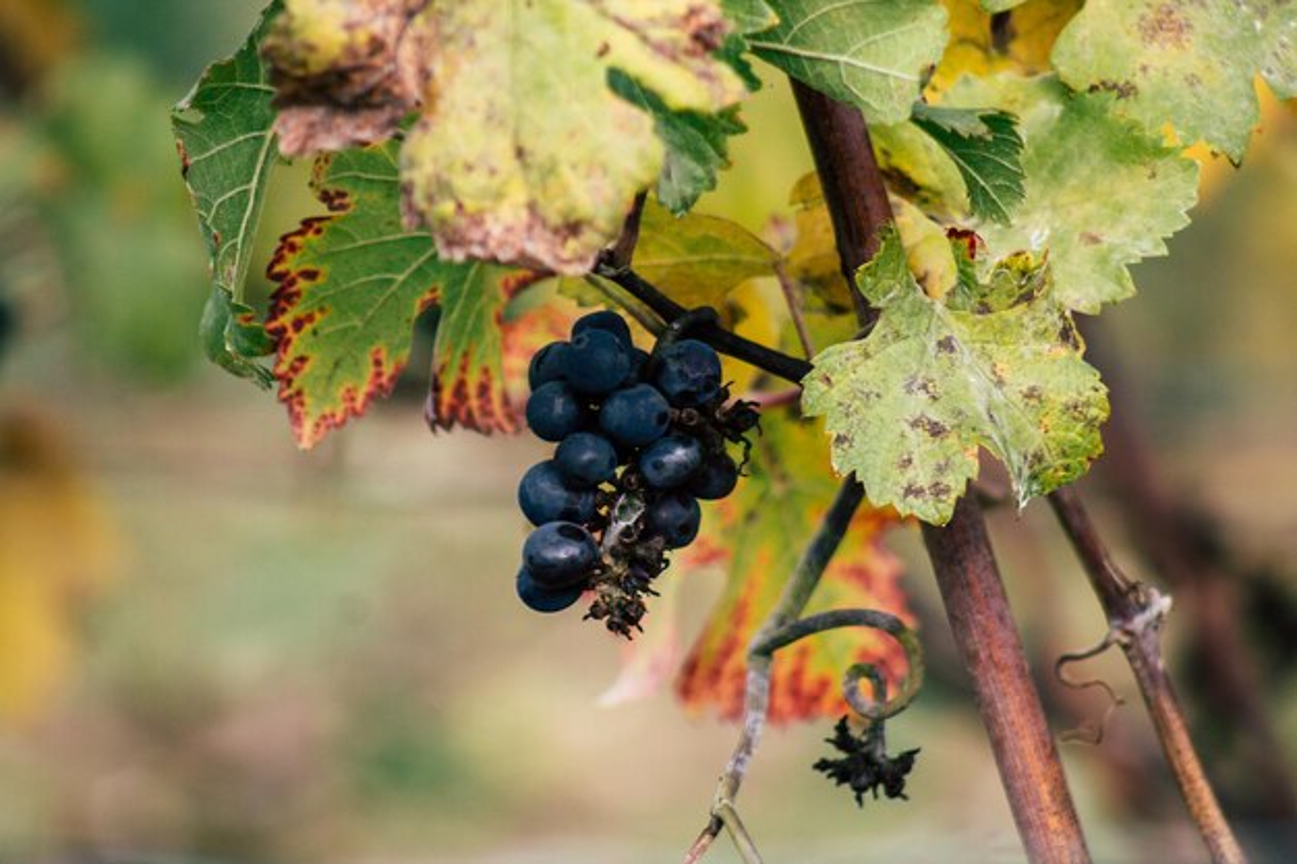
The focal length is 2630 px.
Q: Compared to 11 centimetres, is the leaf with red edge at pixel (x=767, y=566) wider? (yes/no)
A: No.
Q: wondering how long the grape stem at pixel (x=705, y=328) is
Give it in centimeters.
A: 4.3
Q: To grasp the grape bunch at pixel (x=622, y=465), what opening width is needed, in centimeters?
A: 5.1
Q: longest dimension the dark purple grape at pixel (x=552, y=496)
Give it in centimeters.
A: 1.4
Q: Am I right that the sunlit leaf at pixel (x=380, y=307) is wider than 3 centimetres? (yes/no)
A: Yes.
